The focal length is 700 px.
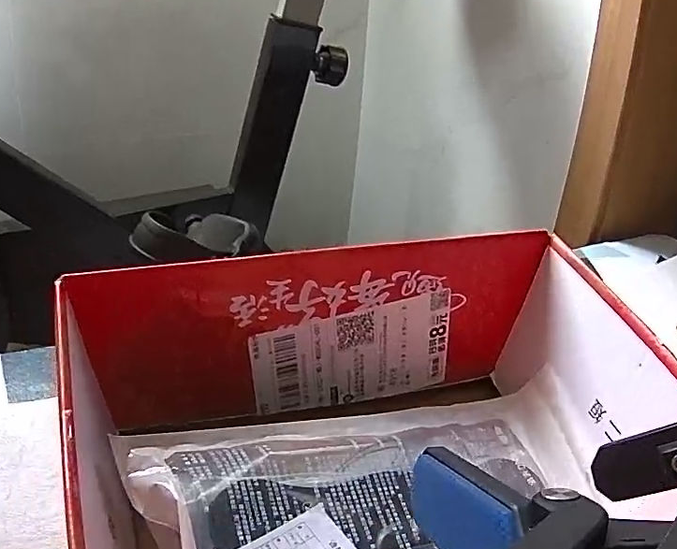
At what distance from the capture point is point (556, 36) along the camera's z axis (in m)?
0.76

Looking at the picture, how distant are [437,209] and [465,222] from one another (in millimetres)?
80

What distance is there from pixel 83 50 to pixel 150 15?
0.12 meters

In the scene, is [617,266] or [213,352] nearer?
[213,352]

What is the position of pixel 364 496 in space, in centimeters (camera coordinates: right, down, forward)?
(1.6, 10.9, 33.6)

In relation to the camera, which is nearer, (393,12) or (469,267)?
(469,267)

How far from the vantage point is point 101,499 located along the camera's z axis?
0.920 feet

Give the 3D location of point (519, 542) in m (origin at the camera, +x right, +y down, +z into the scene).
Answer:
(0.026, 0.035, 0.087)

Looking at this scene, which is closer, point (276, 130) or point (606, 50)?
point (606, 50)

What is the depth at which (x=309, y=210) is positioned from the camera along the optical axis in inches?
52.82

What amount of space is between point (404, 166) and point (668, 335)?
63.8 centimetres

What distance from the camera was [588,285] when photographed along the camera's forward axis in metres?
0.41

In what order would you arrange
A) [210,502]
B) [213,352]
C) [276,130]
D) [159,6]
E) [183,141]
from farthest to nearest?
1. [183,141]
2. [159,6]
3. [276,130]
4. [213,352]
5. [210,502]

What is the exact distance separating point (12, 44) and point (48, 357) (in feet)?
2.21

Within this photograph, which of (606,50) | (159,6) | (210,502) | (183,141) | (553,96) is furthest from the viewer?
(183,141)

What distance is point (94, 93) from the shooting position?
1.03 m

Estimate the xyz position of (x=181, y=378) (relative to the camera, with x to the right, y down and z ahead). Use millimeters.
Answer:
(-91, 61, 399)

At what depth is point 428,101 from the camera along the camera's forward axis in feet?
3.44

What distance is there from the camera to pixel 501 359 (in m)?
0.48

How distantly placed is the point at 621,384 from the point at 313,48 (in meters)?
0.61

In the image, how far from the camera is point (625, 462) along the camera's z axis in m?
0.21

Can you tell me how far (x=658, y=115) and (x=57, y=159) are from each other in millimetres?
887

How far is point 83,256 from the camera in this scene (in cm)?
86.0
